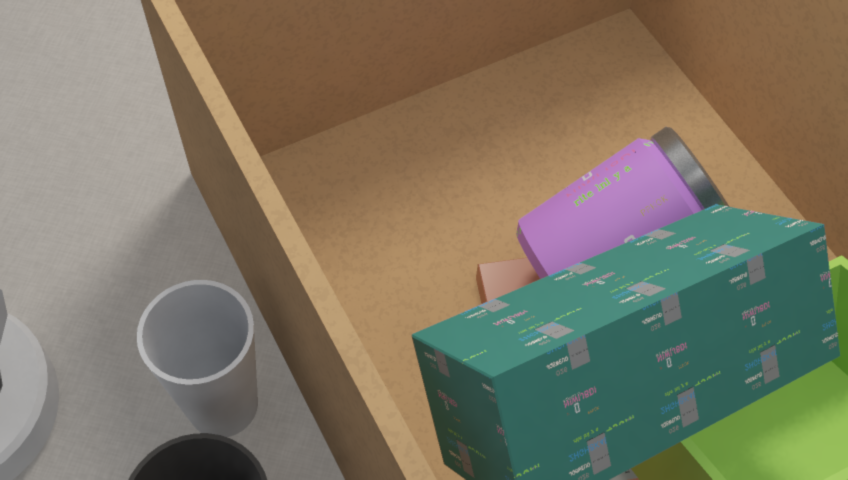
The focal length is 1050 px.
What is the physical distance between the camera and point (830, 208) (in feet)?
2.448

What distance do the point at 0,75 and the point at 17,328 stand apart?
0.251 metres

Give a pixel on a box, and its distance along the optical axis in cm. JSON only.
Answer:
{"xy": [630, 348], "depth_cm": 46.0}

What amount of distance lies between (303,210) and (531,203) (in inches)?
6.65

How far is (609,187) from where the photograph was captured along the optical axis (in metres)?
0.638

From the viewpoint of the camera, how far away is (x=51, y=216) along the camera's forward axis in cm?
76.6

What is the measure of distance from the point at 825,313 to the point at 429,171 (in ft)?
1.144

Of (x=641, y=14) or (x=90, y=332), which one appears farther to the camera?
(x=641, y=14)

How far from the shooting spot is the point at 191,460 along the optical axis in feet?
2.003

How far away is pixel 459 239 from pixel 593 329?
1.042 ft

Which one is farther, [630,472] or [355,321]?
[355,321]

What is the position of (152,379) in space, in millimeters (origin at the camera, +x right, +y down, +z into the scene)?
(-182, 94, 703)

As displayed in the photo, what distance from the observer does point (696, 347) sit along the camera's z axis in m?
0.478

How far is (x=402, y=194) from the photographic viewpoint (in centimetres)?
78.0

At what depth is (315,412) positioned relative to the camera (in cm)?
66.9

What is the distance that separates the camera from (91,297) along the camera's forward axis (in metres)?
0.733

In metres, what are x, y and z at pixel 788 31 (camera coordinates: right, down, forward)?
(0.247, -0.141, 0.711)

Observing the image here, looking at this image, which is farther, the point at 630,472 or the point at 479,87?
the point at 479,87
